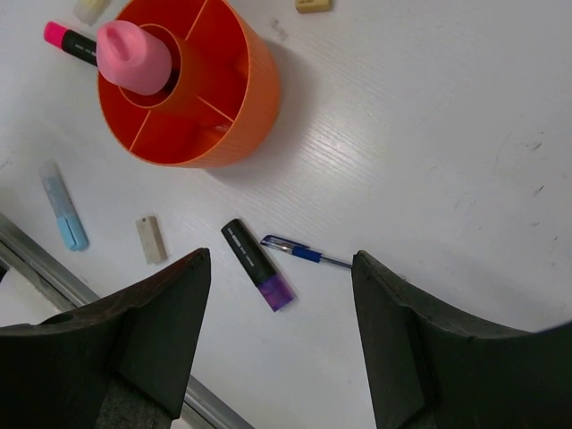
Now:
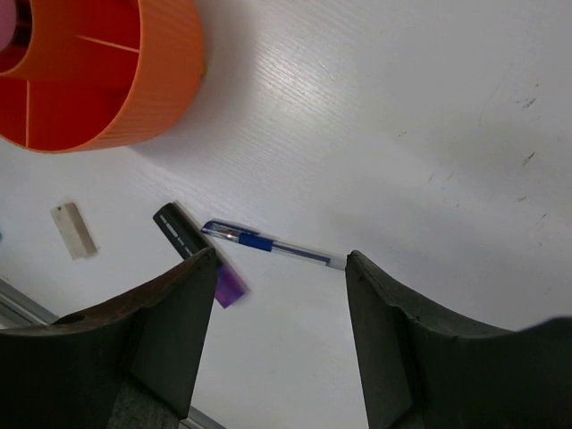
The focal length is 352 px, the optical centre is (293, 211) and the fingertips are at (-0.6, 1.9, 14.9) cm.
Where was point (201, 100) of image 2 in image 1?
[271, 137]
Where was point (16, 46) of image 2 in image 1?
[162, 94]
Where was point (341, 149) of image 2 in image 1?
[383, 179]
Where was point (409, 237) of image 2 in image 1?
[438, 254]
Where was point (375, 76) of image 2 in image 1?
[411, 123]
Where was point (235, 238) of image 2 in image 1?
[289, 250]
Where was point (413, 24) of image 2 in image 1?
[442, 86]
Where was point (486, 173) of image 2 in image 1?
[503, 202]
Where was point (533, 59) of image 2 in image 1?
[538, 113]
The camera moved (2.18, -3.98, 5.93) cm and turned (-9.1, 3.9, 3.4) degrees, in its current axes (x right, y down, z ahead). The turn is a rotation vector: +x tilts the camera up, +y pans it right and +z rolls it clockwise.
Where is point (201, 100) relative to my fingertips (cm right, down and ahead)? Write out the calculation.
Same point in image 1: (271, 137)
Lens distortion: small
Without the rotation = (271, 137) rotated by (9.1, -3.9, -3.4) degrees = (239, 78)
Parallax in x = 239 - 201 = 38 px
Pixels from centre = 239 - 293 = -54 px
Depth = (focal length * move right - pixels from centre * move ahead) / parallax = (352 * 2.18 - (-54) * 5.93) / 38 = (767.36 - (-320.22)) / 38 = 1087.58 / 38 = 28.6 cm
Right of the camera = (x - centre x) * depth / focal length = (201 - 293) * 28.6 / 352 = -7.5 cm
Down from the camera = (y - centre y) * depth / focal length = (100 - 211) * 28.6 / 352 = -9.0 cm
From the fingertips = (right, down, depth) - fingertips = (-7.5, -9.0, 28.6) - (-0.6, 1.9, 14.9) = (-6.9, -10.9, 13.7) cm
Is that point where the fingertips would close? no
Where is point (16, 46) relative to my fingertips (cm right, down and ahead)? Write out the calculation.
Same point in image 1: (162, 94)
Lens distortion: small
Without the rotation = (162, 94) rotated by (9.1, -3.9, -3.4) degrees = (114, 33)
Parallax in x = 114 - 16 = 98 px
Pixels from centre = 114 - 293 = -179 px
Depth = (focal length * move right - pixels from centre * move ahead) / parallax = (352 * 2.18 - (-179) * 5.93) / 98 = (767.36 - (-1061.47)) / 98 = 1828.83 / 98 = 18.7 cm
Right of the camera ≈ -14.9 cm
Down from the camera ≈ -8.9 cm
From the fingertips = (right, down, depth) - fingertips = (-14.9, -8.9, 18.7) - (-0.6, 1.9, 14.9) = (-14.3, -10.8, 3.8) cm
Is that point where the fingertips would close? no
